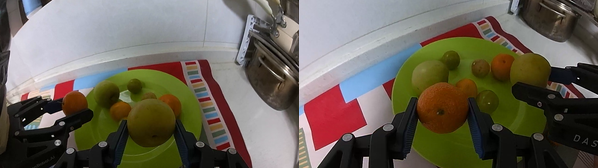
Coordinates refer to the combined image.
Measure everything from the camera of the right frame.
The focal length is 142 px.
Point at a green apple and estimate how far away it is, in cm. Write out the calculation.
Location: (429, 75)
Edge pixels: (411, 84), (446, 66)
Size in the image = sqrt((446 - 411)^2 + (84 - 66)^2) = 39 px
Actual size ≈ 4.7 cm
Distance = focal length * actual size / size in the image = 142 * 4.7 / 39 = 17.1 cm
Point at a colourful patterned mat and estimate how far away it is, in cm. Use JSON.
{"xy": [332, 113], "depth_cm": 15.6}
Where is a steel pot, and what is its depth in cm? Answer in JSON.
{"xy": [550, 18], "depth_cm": 28.3}
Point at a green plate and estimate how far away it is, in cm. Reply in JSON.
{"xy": [513, 115], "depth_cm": 16.5}
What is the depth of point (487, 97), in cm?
16.1
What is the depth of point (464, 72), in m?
0.220
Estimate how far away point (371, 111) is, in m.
0.173
